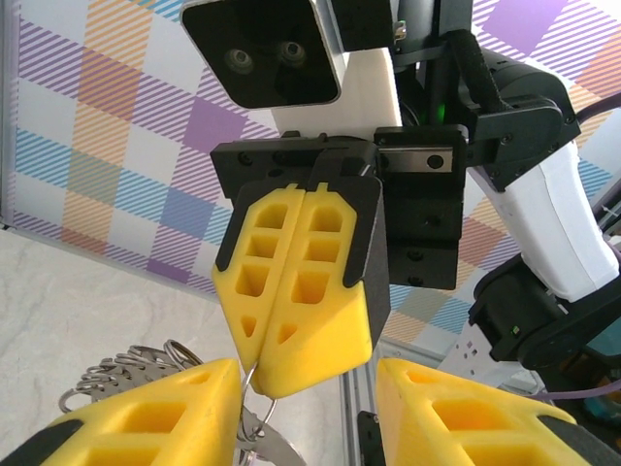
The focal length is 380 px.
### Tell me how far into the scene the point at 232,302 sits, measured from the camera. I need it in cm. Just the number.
11.5

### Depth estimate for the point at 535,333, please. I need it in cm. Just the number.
35.8

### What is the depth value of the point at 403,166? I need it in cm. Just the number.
14.8

